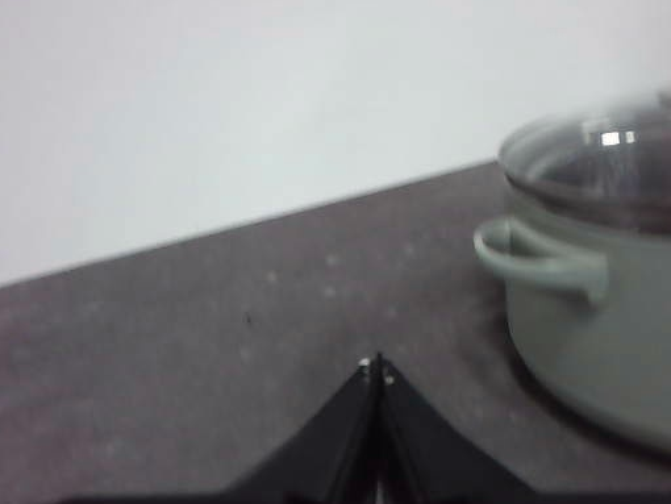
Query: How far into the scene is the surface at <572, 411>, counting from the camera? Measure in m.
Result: 0.342
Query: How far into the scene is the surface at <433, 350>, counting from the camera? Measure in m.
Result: 0.431
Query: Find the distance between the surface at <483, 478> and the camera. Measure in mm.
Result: 81
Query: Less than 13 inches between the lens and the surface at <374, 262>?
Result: No
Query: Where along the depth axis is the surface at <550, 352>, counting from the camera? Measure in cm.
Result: 30.9
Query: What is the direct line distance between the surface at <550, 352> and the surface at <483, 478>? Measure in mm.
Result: 248
